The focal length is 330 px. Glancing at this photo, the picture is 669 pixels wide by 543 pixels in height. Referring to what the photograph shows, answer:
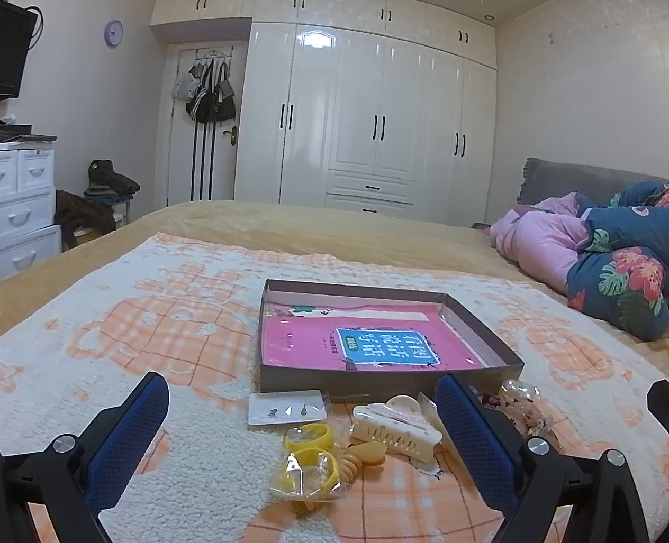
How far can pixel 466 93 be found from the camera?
259.0 centimetres

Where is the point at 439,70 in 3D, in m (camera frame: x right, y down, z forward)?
(1.020, -1.871, 2.508)

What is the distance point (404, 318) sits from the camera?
50.3 centimetres

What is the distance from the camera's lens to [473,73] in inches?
99.76

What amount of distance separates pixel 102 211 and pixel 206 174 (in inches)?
71.70

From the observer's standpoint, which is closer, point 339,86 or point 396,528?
point 396,528

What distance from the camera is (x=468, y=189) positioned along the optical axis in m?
2.865

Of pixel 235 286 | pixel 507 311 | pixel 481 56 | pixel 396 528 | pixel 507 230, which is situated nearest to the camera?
pixel 396 528

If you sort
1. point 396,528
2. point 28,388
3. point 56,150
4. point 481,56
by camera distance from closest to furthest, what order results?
point 396,528, point 28,388, point 56,150, point 481,56

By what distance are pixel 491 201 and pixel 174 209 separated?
8.965 ft

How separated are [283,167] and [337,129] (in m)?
0.568

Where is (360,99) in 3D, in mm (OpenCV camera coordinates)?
(252, -1488, 2547)

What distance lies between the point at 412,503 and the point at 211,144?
3.418m

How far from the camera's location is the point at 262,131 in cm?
254.6

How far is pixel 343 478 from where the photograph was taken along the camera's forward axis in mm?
188

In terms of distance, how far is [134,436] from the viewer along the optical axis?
7.1 cm

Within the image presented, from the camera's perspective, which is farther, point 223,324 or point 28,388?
point 223,324

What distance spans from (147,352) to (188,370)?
0.188ft

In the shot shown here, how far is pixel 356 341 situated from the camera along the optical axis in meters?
0.403

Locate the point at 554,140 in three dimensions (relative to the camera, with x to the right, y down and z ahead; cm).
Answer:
(169.8, -100.3, 191.5)

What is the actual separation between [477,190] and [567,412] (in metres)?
2.970

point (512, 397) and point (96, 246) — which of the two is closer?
point (512, 397)

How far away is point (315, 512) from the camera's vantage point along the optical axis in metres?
0.166
